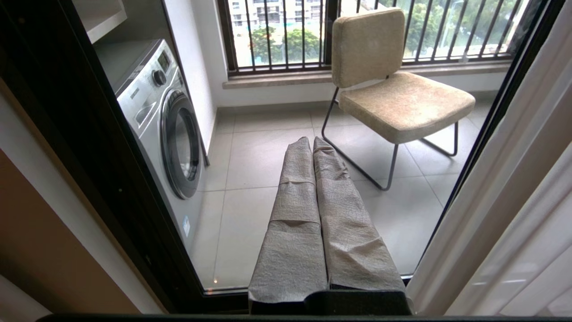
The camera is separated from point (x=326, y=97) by 2.42 metres.
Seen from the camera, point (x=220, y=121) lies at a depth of 2.34 metres.
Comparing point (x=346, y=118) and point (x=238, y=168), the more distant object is point (x=346, y=118).
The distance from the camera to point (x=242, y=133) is 2.20 metres.
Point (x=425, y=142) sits 2.03 metres from the camera.
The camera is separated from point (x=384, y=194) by 1.69 metres.
